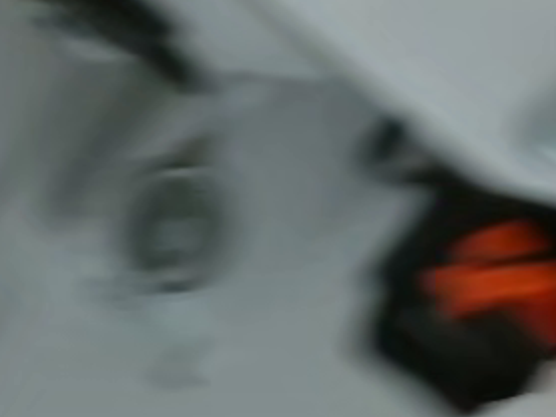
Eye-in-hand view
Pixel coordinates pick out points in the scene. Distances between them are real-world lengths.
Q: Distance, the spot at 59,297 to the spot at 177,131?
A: I'd say 592 millimetres.
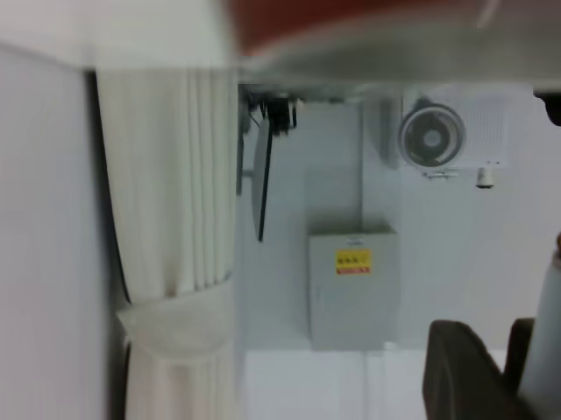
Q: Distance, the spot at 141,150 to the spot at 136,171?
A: I'd say 30 millimetres.
